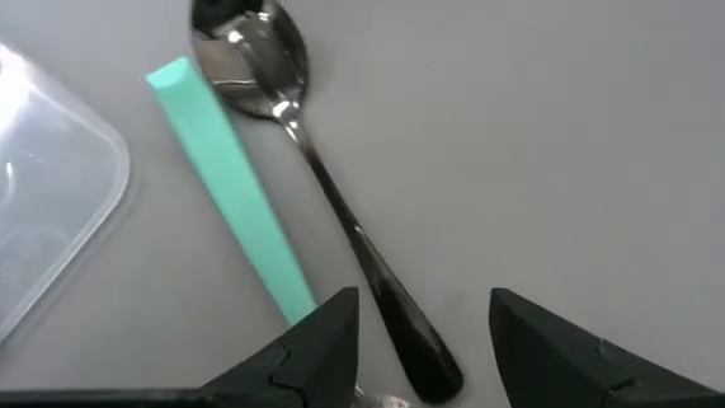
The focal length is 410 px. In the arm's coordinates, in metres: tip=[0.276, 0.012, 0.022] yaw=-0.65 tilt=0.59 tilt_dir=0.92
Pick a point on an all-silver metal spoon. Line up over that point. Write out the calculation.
All-silver metal spoon: at (390, 295)
Going straight down, the gripper lands at: (419, 310)
Gap right in the picture ≈ -0.009 m
Gap up in the picture ≈ 0.006 m
Picture right, in the arm's axes = (cos(yaw), sin(yaw)) = (cos(-0.65), sin(-0.65)) = (0.796, -0.605)
Picture up, in the arm's axes = (-sin(yaw), cos(yaw)) = (0.605, 0.796)
Move = gap right × picture right + gap up × picture up = -0.009 × (0.796, -0.605) + 0.006 × (0.605, 0.796) = (-0.004, 0.010) m
New position = tip + move = (0.276, 0.012) + (-0.004, 0.010) = (0.272, 0.022) m
Distance to move = √((-0.004)² + 0.010²) = 0.011 m
Lined up before the move (within 0.02 m)? 0.011 < 0.02, so yes
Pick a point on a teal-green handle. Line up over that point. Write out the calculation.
Teal-green handle: at (230, 191)
Going straight down, the gripper lands at: (419, 310)
Gap right in the picture ≈ -0.062 m
Gap up in the picture ≈ 0.039 m
Picture right, in the arm's axes = (cos(yaw), sin(yaw)) = (cos(-0.65), sin(-0.65)) = (0.796, -0.605)
Picture up, in the arm's axes = (-sin(yaw), cos(yaw)) = (0.605, 0.796)
Move = gap right × picture right + gap up × picture up = -0.062 × (0.796, -0.605) + 0.039 × (0.605, 0.796) = (-0.026, 0.069) m
New position = tip + move = (0.276, 0.012) + (-0.026, 0.069) = (0.250, 0.081) m
Distance to move = √((-0.026)² + 0.069²) = 0.074 m
Lined up before the move (within 0.02 m)? 0.074 ≥ 0.02, so no
